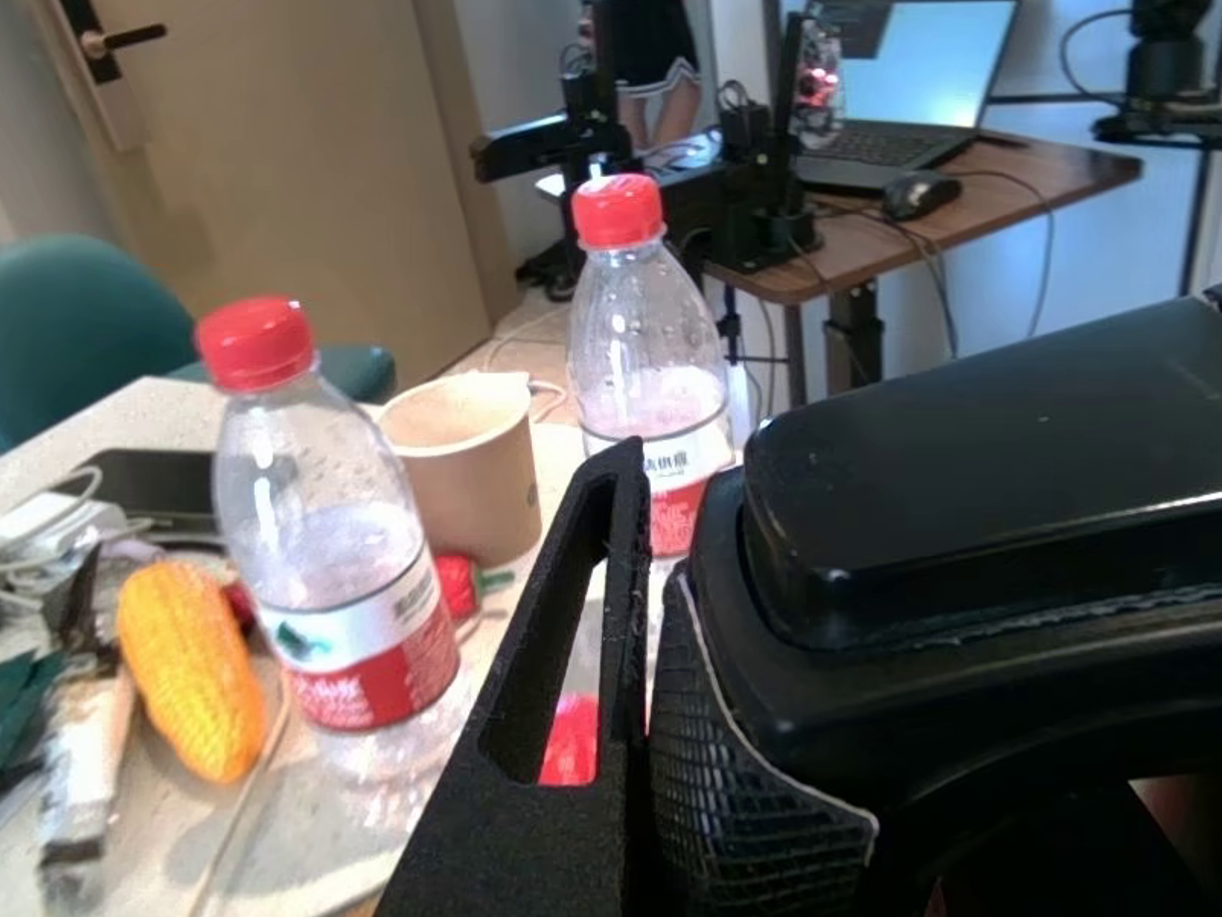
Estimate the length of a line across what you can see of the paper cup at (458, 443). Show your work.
Actual span ~ 9.6 cm
Edge pixels: (452, 376), (468, 555)
Span in the image = sqrt((468 - 452)**2 + (555 - 376)**2) = 180 px
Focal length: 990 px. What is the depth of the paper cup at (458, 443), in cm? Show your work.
Depth = focal length * actual span / span in the image = 990 * 9.6 / 180 = 52.8 cm
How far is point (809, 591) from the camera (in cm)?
6.8
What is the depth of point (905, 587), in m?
0.066
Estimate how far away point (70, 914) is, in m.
0.378
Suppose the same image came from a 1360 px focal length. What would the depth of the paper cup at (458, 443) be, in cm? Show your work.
Depth = focal length * actual span / span in the image = 1360 * 9.6 / 180 = 72.5 cm
